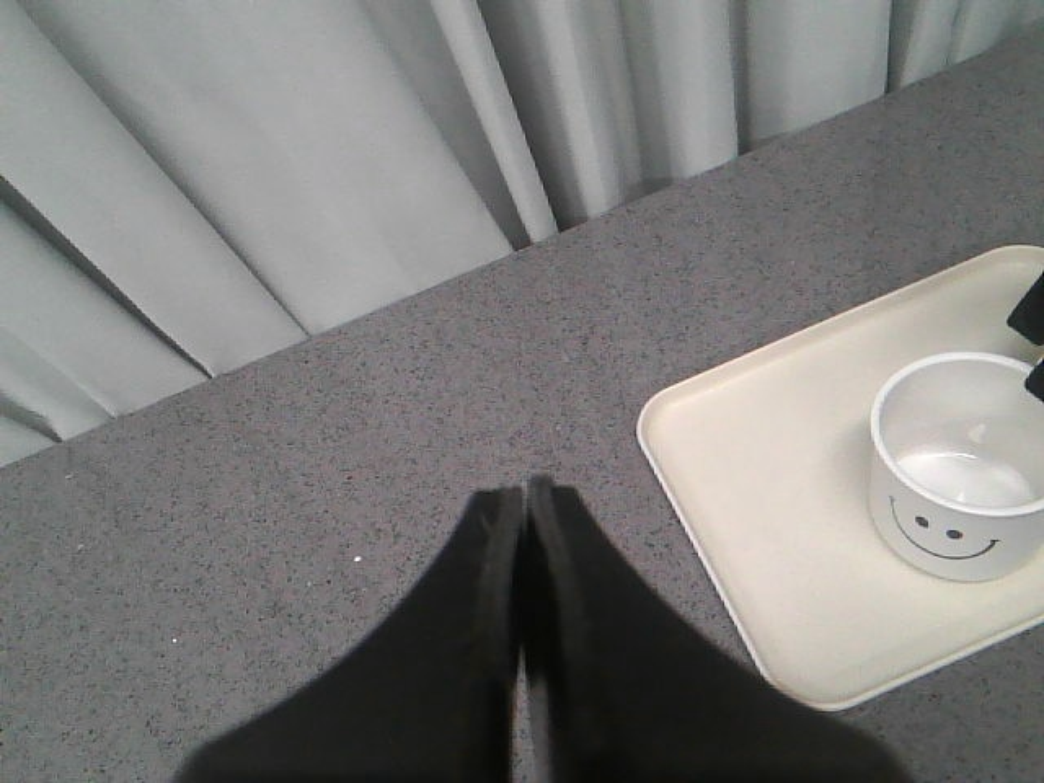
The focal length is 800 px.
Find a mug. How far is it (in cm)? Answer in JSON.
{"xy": [955, 420], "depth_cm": 45.9}
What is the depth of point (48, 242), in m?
0.562
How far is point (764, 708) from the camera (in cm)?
6.5
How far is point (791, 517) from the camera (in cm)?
47.8
